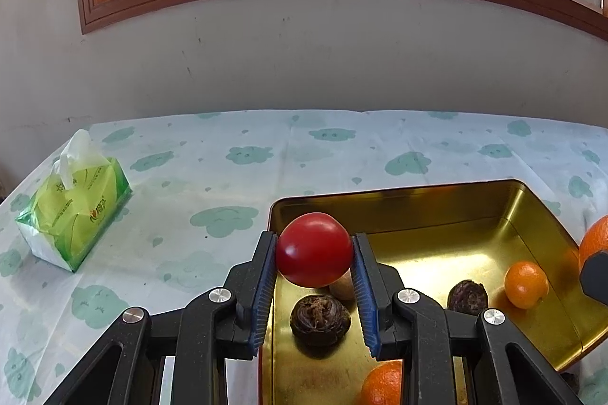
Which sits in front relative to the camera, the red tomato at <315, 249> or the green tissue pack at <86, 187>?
Should be the red tomato.
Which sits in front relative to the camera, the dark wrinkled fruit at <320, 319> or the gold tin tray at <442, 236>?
Should be the dark wrinkled fruit.
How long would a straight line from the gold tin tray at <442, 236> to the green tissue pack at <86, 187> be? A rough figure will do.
approx 36cm
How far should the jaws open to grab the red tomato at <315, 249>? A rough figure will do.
Just about 3cm.
